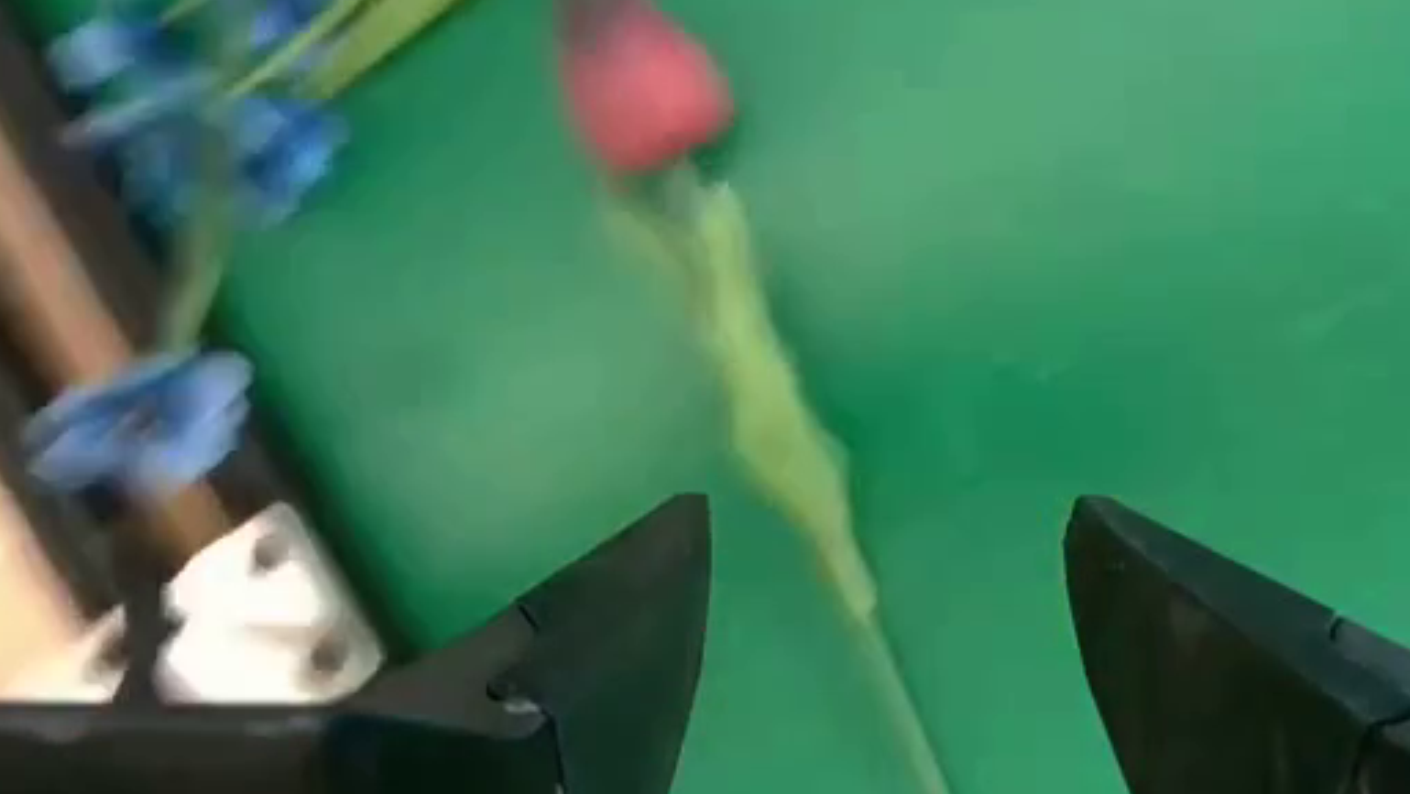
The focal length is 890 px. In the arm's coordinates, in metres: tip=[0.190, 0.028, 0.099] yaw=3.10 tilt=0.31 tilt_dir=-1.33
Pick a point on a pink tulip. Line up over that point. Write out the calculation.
Pink tulip: at (639, 83)
Where the gripper would land: (865, 434)
Error right in the picture ≈ -0.054 m
Error up in the picture ≈ 0.086 m
Picture right, in the arm's axes = (cos(yaw), sin(yaw)) = (cos(3.10), sin(3.10)) = (-0.999, 0.042)
Picture up, in the arm's axes = (-sin(yaw), cos(yaw)) = (-0.042, -0.999)
Move = error right · picture right + error up · picture up = -0.054 · (-0.999, 0.042) + 0.086 · (-0.042, -0.999) = (0.050, -0.088) m
Target = tip + move = (0.190, 0.028) + (0.050, -0.088) = (0.240, -0.060) m
Length of the move = √(0.050² + (-0.088)²) = 0.101 m
Lined up to begin with (within 0.02 m)? 0.101 ≥ 0.02, so no
